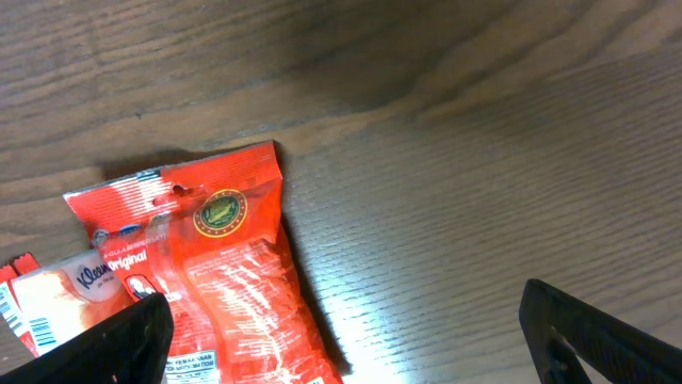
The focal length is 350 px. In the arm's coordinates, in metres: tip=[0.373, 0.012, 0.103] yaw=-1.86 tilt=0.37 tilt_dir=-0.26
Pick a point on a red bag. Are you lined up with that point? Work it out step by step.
Red bag: pixel (181, 220)
Spot straight below the gripper: (341, 238)
Gap right in the image ≈ -0.084 m
Gap up in the image ≈ 0.015 m
Image right, in the arm's axes = (cos(yaw), sin(yaw)) = (cos(-1.86), sin(-1.86)) = (-0.285, -0.958)
Image up, in the arm's axes = (-sin(yaw), cos(yaw)) = (0.958, -0.285)
Move = gap right · image right + gap up · image up = -0.084 · (-0.285, -0.958) + 0.015 · (0.958, -0.285) = (0.038, 0.076) m
Target = tip + move = (0.373, 0.012) + (0.038, 0.076) = (0.411, 0.088) m
Distance to move = √(0.038² + 0.076²) = 0.085 m
Lined up (within 0.02 m)? 0.085 ≥ 0.02, so no
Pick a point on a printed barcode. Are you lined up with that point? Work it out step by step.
Printed barcode: pixel (44, 335)
Spot straight below the gripper: (341, 238)
Gap right in the image ≈ -0.139 m
Gap up in the image ≈ -0.037 m
Image right, in the arm's axes = (cos(yaw), sin(yaw)) = (cos(-1.86), sin(-1.86)) = (-0.285, -0.958)
Image up, in the arm's axes = (-sin(yaw), cos(yaw)) = (0.958, -0.285)
Move = gap right · image right + gap up · image up = -0.139 · (-0.285, -0.958) + (-0.037) · (0.958, -0.285) = (0.004, 0.144) m
Target = tip + move = (0.373, 0.012) + (0.004, 0.144) = (0.377, 0.156) m
Distance to move = √(0.004² + 0.144²) = 0.144 m
Lined up (within 0.02 m)? 0.144 ≥ 0.02, so no
